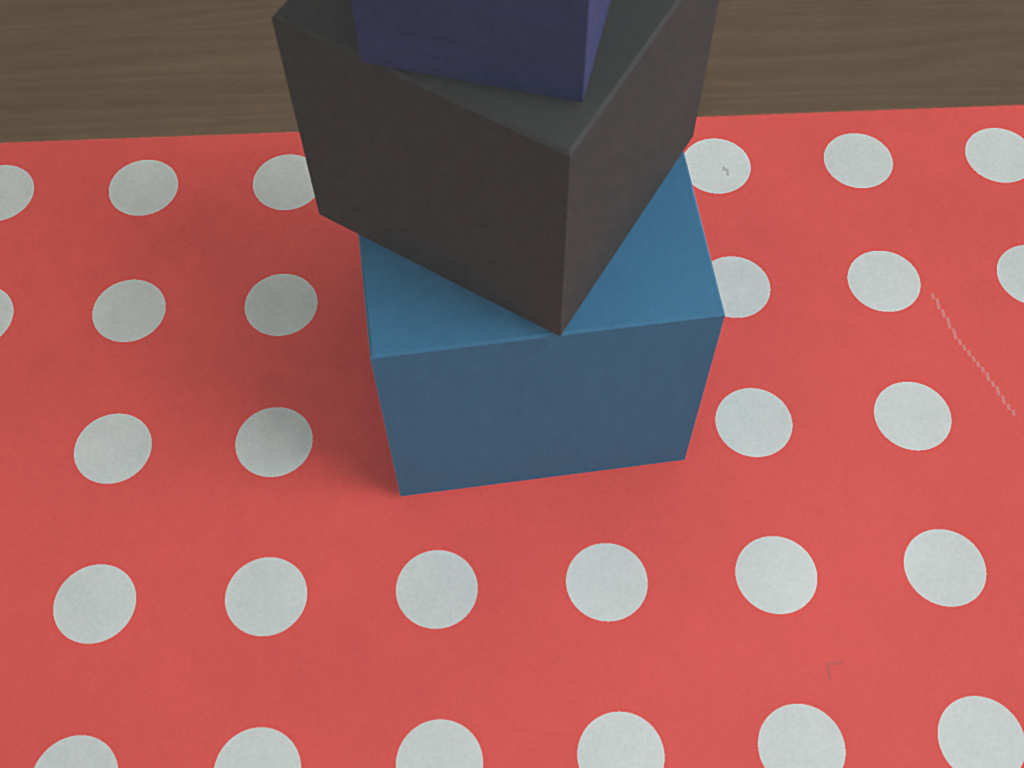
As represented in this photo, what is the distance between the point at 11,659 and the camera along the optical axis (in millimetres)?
226

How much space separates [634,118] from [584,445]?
76 mm

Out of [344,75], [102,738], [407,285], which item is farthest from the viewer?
[102,738]

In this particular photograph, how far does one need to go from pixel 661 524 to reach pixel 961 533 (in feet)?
0.185

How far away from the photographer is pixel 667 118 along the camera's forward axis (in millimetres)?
188

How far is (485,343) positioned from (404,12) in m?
0.058

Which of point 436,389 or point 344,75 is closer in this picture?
point 344,75

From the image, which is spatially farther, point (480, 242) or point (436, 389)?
point (436, 389)

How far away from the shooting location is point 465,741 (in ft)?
0.718

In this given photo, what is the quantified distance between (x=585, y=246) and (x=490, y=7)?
0.145ft

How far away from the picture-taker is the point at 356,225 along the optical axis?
0.199 meters

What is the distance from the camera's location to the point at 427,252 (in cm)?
19.3

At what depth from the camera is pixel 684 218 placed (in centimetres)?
20.3

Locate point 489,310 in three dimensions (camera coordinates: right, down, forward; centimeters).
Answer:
(-0.4, -1.1, 19.5)

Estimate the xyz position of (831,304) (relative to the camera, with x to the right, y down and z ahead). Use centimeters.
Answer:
(6.6, -1.6, 26.0)

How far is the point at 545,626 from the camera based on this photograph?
228 millimetres

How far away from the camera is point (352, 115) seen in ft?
0.567

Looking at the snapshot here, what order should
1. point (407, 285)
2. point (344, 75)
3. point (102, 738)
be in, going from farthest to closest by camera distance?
point (102, 738), point (407, 285), point (344, 75)

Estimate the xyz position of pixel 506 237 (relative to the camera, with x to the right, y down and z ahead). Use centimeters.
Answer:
(-0.1, -2.1, 17.7)

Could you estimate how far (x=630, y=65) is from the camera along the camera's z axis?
0.159m

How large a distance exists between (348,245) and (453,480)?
2.43 inches

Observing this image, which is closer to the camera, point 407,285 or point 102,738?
point 407,285

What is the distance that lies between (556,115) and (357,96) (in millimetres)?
30
